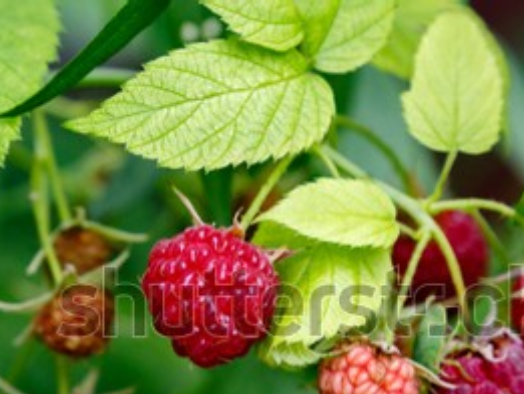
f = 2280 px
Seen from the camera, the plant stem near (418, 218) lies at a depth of 34.2cm.
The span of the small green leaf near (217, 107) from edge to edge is 1.8cm.
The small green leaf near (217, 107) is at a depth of 33.2cm.
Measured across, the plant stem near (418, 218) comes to 0.2cm.
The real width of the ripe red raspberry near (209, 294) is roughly 1.9cm.
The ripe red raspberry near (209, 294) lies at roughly 32.8cm from the camera.
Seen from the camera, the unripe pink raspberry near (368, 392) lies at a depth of 32.8cm.
